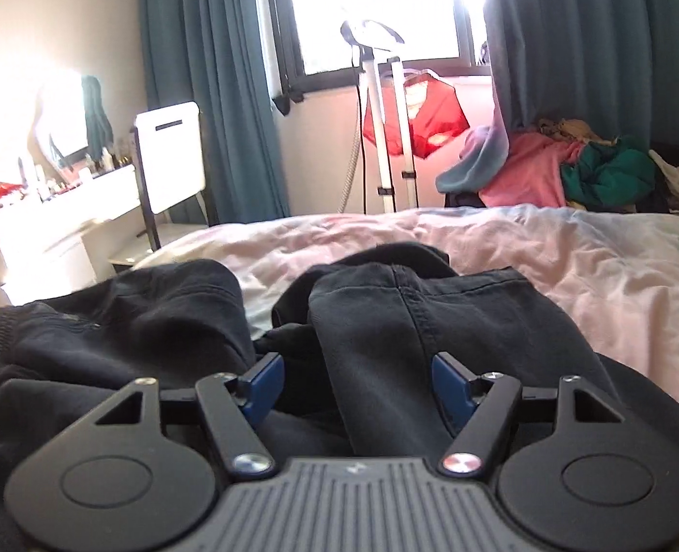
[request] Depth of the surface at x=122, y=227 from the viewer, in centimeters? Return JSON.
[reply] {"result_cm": 151.8}
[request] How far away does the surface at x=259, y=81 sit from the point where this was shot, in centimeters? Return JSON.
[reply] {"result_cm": 143.6}
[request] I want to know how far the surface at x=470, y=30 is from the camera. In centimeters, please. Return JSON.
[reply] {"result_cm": 122.9}
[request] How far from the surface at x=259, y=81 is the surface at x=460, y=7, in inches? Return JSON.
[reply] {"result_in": 38.1}
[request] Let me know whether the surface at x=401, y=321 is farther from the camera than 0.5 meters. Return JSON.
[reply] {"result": false}
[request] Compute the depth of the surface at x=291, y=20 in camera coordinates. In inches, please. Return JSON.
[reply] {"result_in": 55.7}
